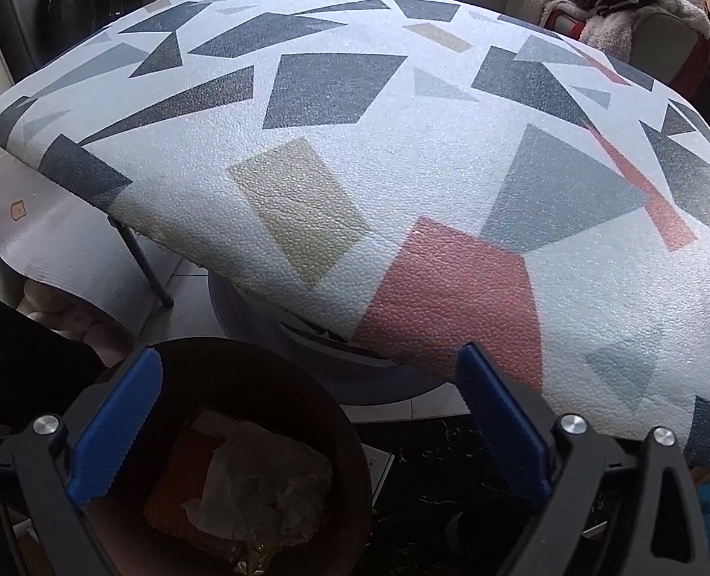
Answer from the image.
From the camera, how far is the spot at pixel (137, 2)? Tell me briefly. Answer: Depth: 29.3 in.
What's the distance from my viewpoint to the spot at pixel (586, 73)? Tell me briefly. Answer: Its depth is about 12.8 in.
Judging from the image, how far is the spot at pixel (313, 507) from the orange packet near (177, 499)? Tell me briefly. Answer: Approximately 5.9 in.
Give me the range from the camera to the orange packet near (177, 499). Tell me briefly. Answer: About 12.8 in from the camera.
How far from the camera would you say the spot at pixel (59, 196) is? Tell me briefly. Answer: Roughly 25.8 in.
